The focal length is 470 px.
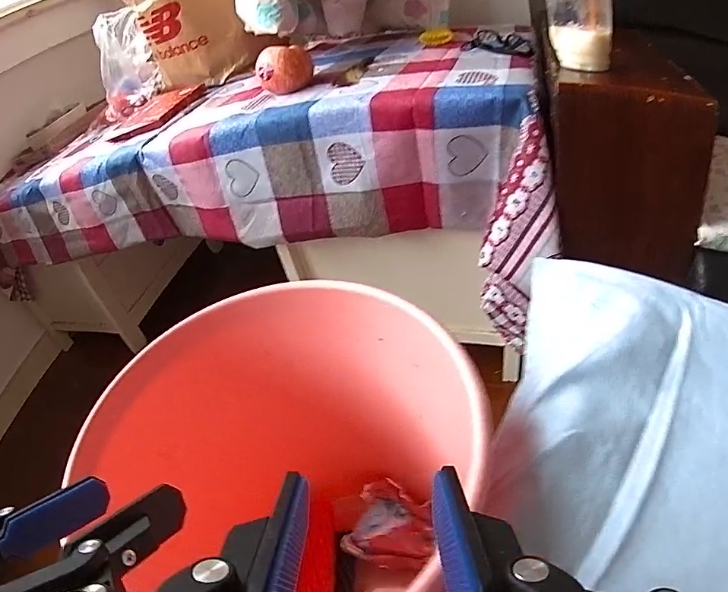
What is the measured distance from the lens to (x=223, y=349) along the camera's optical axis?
294 millimetres

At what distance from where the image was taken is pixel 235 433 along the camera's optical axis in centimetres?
31.4

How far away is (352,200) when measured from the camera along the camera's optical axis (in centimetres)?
61.0

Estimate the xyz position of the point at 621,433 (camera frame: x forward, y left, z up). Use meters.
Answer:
(0.197, -0.127, -0.064)

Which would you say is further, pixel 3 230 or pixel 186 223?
pixel 3 230

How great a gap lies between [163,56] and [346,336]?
866 mm

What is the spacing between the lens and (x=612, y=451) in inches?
7.55

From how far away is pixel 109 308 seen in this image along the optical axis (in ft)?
3.244

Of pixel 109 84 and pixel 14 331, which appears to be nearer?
pixel 109 84

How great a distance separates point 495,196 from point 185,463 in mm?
461

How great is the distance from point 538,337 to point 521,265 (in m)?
0.300

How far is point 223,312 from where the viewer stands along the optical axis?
0.287m

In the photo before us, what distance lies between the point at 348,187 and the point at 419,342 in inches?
15.43

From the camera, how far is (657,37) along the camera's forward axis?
67.7 cm

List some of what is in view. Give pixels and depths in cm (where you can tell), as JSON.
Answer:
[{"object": "wrapper", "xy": [387, 522], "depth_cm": 33.6}, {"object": "net", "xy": [318, 564]}]

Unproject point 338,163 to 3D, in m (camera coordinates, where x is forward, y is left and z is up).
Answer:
(0.578, 0.032, 0.169)

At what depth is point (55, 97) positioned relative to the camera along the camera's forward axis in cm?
109.1

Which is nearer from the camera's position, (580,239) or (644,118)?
(644,118)
